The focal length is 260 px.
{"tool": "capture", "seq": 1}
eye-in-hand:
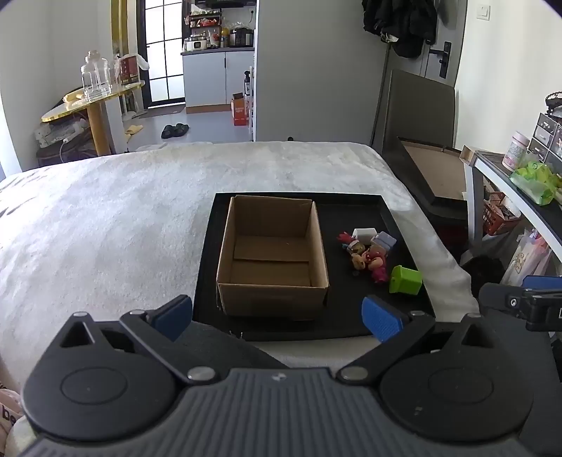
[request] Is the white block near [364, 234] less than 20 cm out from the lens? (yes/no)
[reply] no
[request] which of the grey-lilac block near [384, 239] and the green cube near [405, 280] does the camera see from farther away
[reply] the grey-lilac block
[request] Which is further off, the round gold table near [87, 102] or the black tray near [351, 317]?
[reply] the round gold table
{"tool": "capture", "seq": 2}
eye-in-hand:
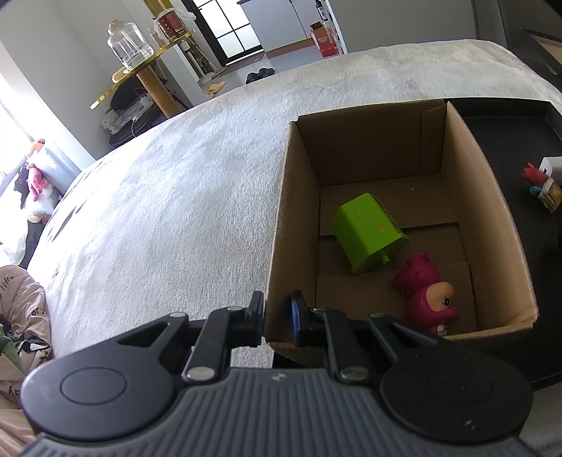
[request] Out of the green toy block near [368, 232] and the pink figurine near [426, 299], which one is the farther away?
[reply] the green toy block
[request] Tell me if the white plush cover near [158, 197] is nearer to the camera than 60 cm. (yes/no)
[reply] yes
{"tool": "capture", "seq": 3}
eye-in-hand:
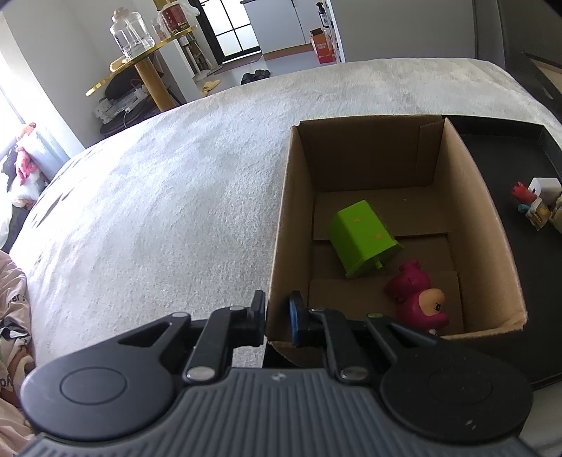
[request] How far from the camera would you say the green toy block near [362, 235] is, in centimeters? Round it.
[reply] 18 cm
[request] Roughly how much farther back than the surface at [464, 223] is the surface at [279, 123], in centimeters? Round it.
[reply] 27 cm
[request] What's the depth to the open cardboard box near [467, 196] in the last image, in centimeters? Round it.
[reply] 15 cm
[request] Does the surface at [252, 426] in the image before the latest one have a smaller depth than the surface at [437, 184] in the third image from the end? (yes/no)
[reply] yes
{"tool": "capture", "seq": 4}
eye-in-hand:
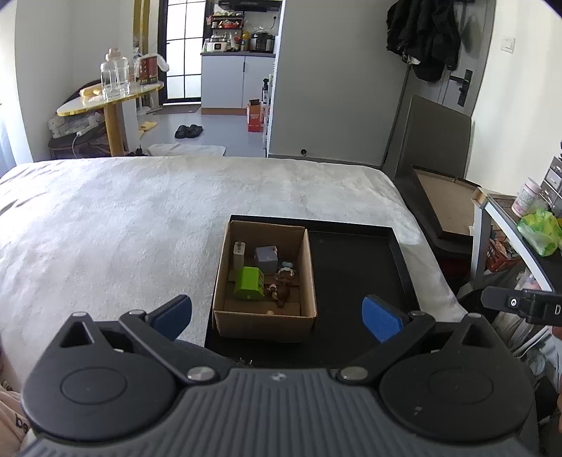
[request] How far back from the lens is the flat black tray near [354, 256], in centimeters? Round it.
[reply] 55 cm
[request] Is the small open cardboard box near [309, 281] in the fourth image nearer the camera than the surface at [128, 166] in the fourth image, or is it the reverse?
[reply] the small open cardboard box near [309, 281] in the fourth image
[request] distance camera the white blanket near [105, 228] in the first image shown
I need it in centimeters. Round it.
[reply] 51 cm
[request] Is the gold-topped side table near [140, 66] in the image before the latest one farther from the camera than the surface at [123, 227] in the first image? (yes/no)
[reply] yes
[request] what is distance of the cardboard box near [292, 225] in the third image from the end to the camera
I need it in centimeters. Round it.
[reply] 17 cm
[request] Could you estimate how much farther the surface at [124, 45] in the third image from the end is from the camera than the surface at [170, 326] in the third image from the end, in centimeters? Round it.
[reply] 48 cm
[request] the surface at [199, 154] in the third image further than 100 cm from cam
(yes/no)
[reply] no
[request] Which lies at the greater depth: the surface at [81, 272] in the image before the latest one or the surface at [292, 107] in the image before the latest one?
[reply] the surface at [292, 107] in the image before the latest one
